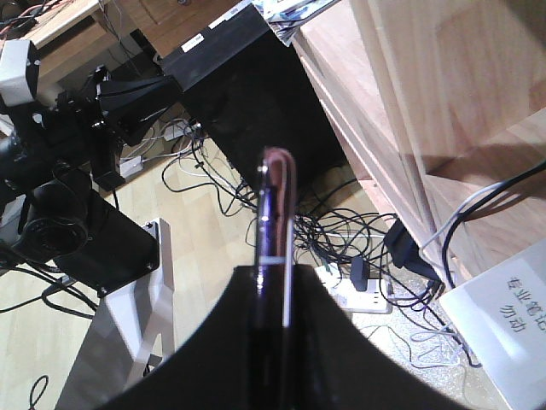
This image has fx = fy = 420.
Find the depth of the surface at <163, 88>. ~38.9 cm
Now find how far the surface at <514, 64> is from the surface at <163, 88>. ~29.9 cm
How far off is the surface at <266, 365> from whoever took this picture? ~9.4 cm
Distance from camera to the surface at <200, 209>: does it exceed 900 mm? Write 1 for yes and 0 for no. 1
